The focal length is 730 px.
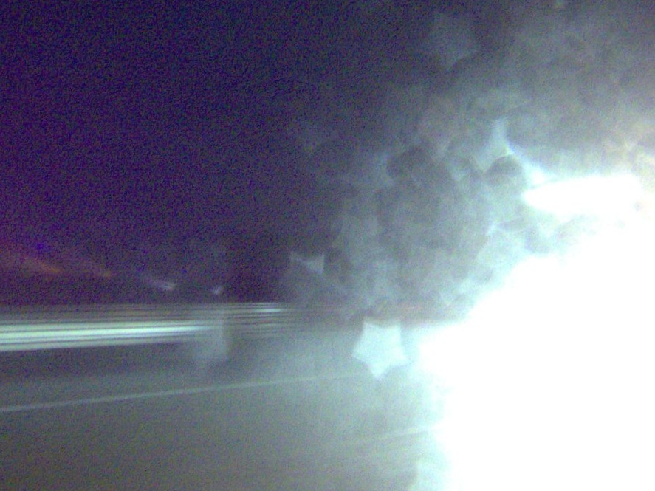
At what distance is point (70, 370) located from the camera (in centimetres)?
1247

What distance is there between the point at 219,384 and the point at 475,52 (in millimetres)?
9810

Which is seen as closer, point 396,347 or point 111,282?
point 396,347

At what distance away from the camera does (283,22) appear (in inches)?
48.8

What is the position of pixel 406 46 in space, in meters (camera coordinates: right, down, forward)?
(0.14, -0.35, 1.36)

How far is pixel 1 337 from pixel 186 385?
3.59m

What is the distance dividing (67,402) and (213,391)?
195 cm

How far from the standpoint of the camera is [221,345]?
58.8 ft

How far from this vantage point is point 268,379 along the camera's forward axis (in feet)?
37.7

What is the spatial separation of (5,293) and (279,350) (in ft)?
20.4

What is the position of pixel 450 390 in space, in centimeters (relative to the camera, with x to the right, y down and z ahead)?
(175, 198, 1043)

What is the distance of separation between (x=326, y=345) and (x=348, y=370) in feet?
15.8

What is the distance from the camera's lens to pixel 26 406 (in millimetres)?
8473

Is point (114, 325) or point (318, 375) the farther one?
point (114, 325)

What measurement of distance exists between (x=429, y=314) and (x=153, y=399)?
11126 millimetres

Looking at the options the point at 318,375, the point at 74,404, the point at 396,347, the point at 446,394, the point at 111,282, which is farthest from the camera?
the point at 111,282

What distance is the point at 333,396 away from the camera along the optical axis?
387 inches

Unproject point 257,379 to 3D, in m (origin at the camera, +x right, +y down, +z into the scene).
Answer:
(-1.09, 2.00, 11.20)

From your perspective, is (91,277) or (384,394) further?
(91,277)

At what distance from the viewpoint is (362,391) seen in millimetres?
10201

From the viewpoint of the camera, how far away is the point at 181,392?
9811 millimetres

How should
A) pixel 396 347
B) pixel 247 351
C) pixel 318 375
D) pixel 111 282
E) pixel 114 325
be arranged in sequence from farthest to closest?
pixel 111 282 → pixel 396 347 → pixel 247 351 → pixel 114 325 → pixel 318 375

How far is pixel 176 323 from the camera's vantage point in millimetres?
14029
